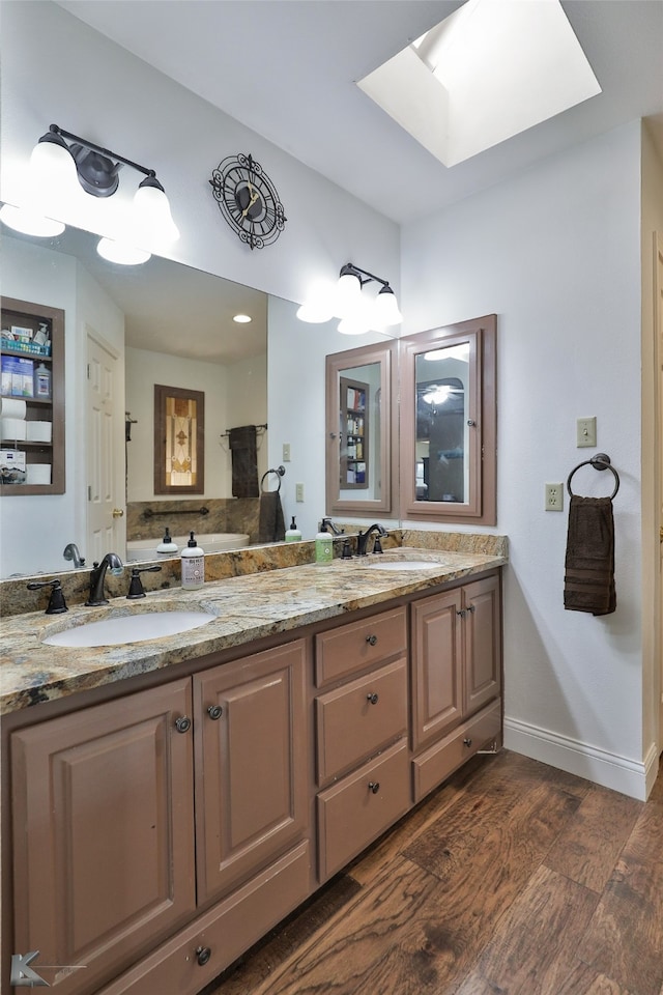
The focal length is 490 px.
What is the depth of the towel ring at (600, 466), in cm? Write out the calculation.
Endpoints: (566, 480), (620, 480)
Real size ≈ 20.3 cm
Size in the image = 620 - 566 = 54 px
Distance = focal length * real size / size in the image = 490 * 20.3 / 54 = 184.2 cm
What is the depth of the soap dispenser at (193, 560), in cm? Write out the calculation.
Endpoints: (192, 531), (193, 589)
Real size ≈ 18.3 cm
Size in the image = sqrt((193 - 192)^2 + (589 - 531)^2) = 58 px
Distance = focal length * real size / size in the image = 490 * 18.3 / 58 = 154.6 cm
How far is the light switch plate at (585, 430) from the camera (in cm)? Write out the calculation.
Endpoints: (586, 417), (586, 448)
Real size ≈ 12.1 cm
Size in the image = 448 - 417 = 31 px
Distance = focal length * real size / size in the image = 490 * 12.1 / 31 = 191.3 cm
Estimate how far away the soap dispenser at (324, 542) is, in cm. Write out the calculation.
Endpoints: (324, 525), (323, 563)
Real size ≈ 15.9 cm
Size in the image = sqrt((324 - 323)^2 + (563 - 525)^2) = 38 px
Distance = focal length * real size / size in the image = 490 * 15.9 / 38 = 205.0 cm
